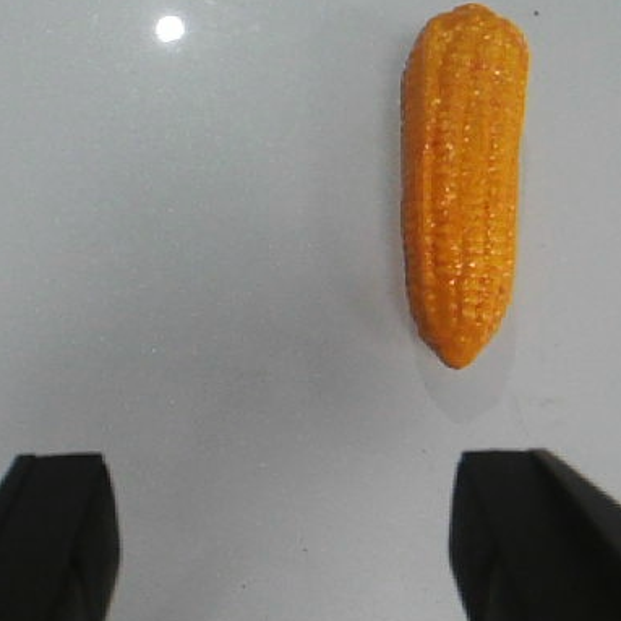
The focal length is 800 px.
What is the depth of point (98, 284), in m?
0.32
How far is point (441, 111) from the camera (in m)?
0.29
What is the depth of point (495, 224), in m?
0.29
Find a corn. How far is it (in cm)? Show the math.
Location: (466, 75)
Opposite edges: (445, 363), (469, 5)
Span in the image = sqrt((469 - 445)^2 + (363 - 5)^2) = 359 px
Physical span: about 13.5 cm
Distance from the camera = focal length * physical span / span in the image = 800 * 13.5 / 359 = 30.1 cm
